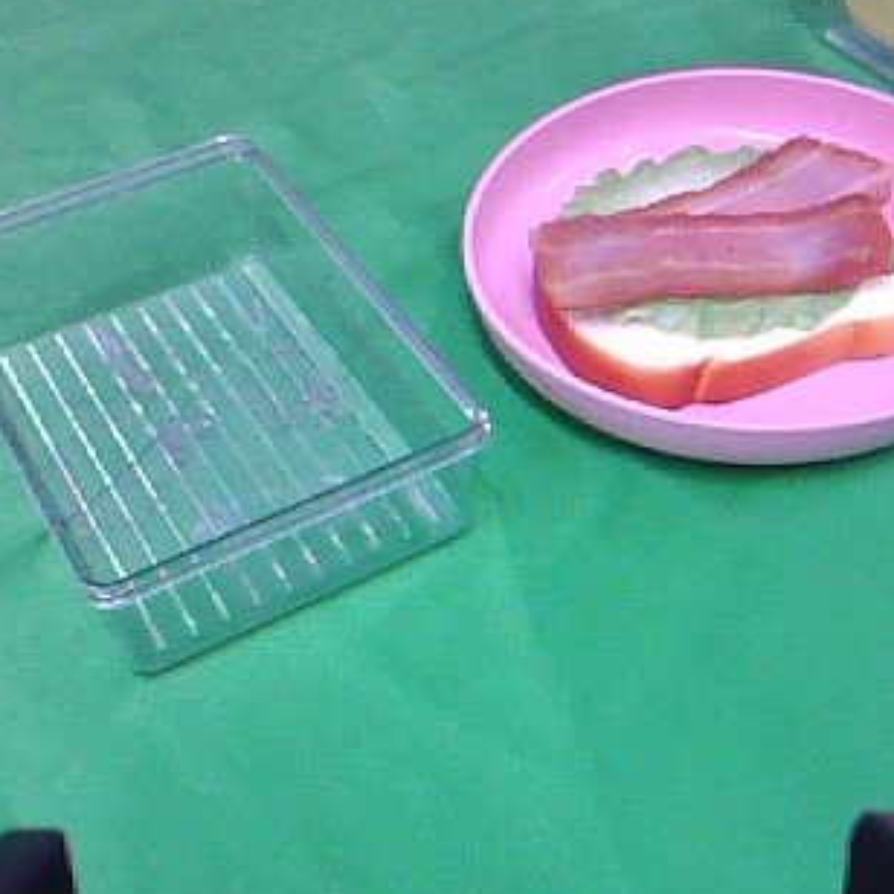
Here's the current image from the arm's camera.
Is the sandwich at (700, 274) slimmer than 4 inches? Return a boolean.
False
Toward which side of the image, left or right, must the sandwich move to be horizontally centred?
Left.
